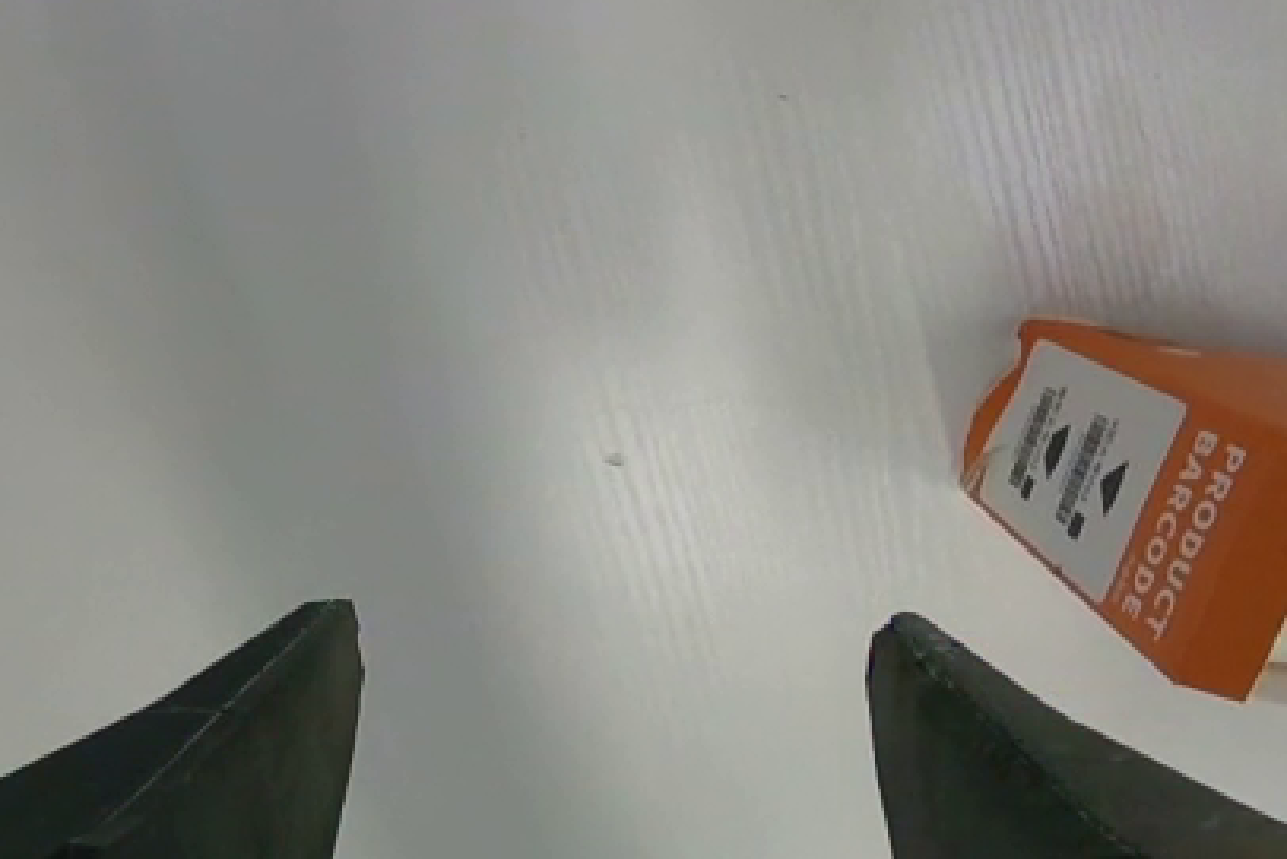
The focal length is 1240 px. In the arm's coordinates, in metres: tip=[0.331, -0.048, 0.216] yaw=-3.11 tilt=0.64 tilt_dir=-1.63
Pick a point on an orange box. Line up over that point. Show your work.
Orange box: pixel (1149, 470)
Where the gripper would land: (565, 392)
Offset right in the picture: about 0.122 m
Offset up in the picture: about -0.005 m
Picture right, in the arm's axes = (cos(yaw), sin(yaw)) = (cos(-3.11), sin(-3.11)) = (-1.000, -0.032)
Picture up, in the arm's axes = (-sin(yaw), cos(yaw)) = (0.032, -1.000)
Move = offset right * picture right + offset up * picture up = 0.122 * (-1.000, -0.032) + (-0.005) * (0.032, -1.000) = (-0.122, 0.001) m
New position = tip + move = (0.331, -0.048) + (-0.122, 0.001) = (0.209, -0.047) m
Distance to move = sqrt((-0.122)^2 + 0.001^2) = 0.122 m
Already lined up (within 0.02 m)? 0.122 >= 0.02, so no
